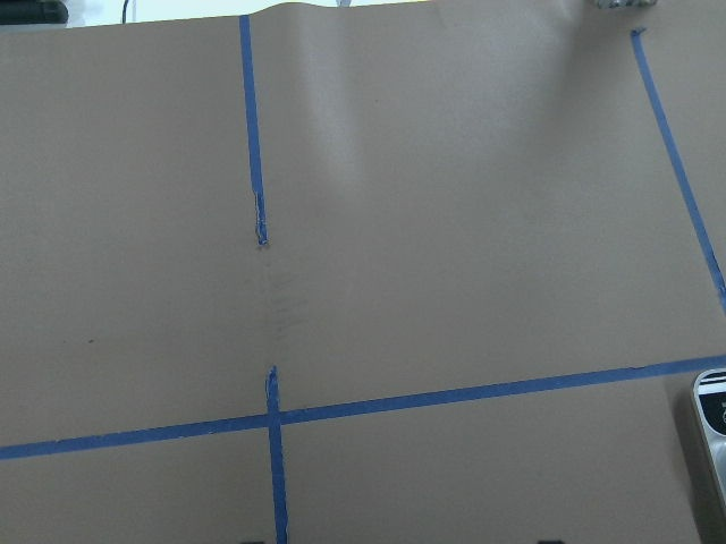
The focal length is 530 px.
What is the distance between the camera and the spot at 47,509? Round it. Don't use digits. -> Forty centimetres
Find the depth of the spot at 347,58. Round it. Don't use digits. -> Fifty-three centimetres
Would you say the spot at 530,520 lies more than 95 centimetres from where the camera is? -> No
